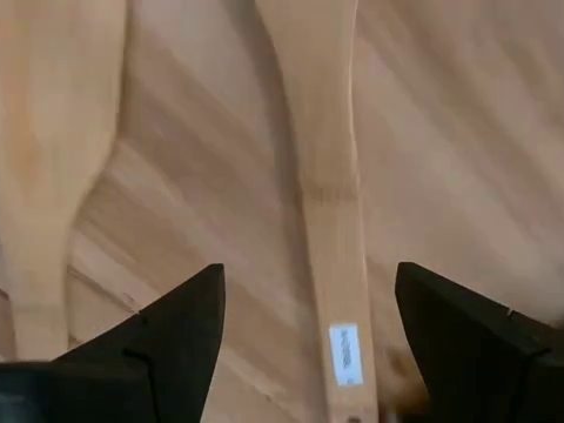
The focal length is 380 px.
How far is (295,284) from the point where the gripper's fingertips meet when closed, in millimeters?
60

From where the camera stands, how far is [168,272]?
16.9cm

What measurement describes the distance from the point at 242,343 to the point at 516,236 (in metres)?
0.13

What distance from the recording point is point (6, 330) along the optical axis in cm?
19.1

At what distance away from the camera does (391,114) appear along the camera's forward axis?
133 mm

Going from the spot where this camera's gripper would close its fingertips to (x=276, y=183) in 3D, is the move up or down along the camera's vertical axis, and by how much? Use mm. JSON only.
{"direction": "up", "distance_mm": 29}

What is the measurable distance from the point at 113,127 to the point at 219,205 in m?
0.05

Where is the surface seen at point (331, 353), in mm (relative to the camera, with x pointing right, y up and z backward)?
(24, -68, -181)

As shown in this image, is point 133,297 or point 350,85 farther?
point 133,297

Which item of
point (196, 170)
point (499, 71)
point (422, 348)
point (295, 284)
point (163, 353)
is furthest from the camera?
point (295, 284)

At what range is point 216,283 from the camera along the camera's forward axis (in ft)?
0.30

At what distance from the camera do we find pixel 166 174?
0.15 meters

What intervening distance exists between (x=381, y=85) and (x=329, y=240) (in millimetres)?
62

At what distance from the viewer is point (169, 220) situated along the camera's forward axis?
15.7 cm

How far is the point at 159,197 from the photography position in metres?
0.15

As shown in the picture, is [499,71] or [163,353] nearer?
[163,353]

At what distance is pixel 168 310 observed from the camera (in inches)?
2.92

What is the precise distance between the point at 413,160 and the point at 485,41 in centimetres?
4.4

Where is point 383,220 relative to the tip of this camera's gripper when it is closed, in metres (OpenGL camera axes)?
(0.030, 0.015, -0.043)

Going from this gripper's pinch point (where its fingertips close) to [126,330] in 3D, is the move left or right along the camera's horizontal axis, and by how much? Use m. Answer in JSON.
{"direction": "left", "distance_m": 0.038}

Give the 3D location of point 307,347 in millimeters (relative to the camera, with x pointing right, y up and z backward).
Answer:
(12, -66, -183)

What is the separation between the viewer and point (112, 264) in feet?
0.55

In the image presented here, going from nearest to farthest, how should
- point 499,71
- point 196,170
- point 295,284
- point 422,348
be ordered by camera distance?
point 422,348, point 499,71, point 196,170, point 295,284

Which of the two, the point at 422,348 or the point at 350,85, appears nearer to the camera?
the point at 422,348

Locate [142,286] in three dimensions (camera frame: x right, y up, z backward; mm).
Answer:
(-64, -34, -173)

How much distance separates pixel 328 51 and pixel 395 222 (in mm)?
70

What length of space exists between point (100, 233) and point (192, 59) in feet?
0.28
